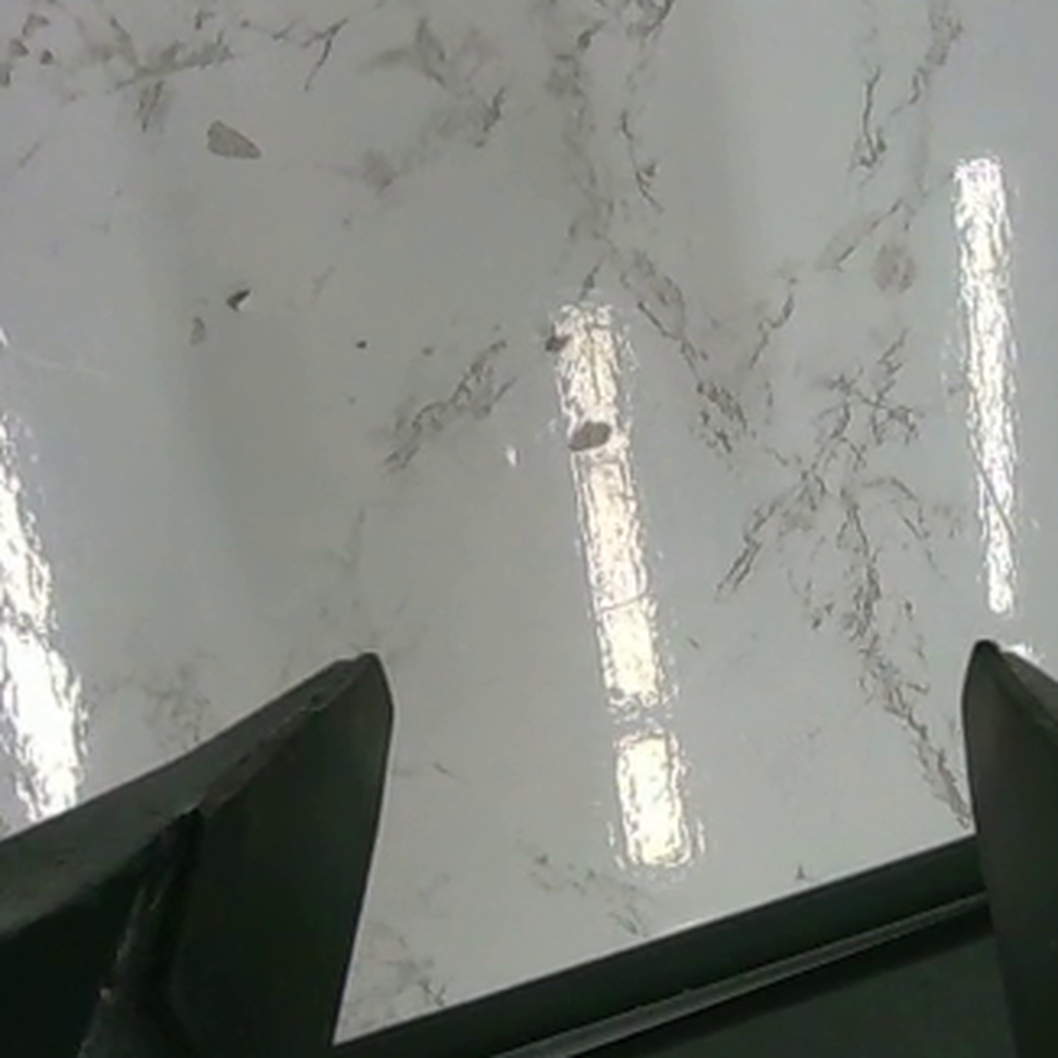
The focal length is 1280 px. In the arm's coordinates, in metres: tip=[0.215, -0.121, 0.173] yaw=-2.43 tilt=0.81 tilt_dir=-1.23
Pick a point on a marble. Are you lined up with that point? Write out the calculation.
Marble: pixel (653, 245)
Going straight down, the gripper lands at: (431, 518)
Offset right in the image ~ 0.055 m
Offset up in the image ~ 0.066 m
Image right, in the arm's axes = (cos(yaw), sin(yaw)) = (cos(-2.43), sin(-2.43)) = (-0.757, -0.653)
Image up, in the arm's axes = (-sin(yaw), cos(yaw)) = (0.653, -0.757)
Move = offset right * image right + offset up * image up = 0.055 * (-0.757, -0.653) + 0.066 * (0.653, -0.757) = (0.001, -0.086) m
Target = tip + move = (0.215, -0.121) + (0.001, -0.086) = (0.216, -0.207) m
Length of the move = sqrt(0.001**2 + (-0.086)**2) = 0.086 m
Lined up (within 0.02 m)? 0.086 >= 0.02, so no
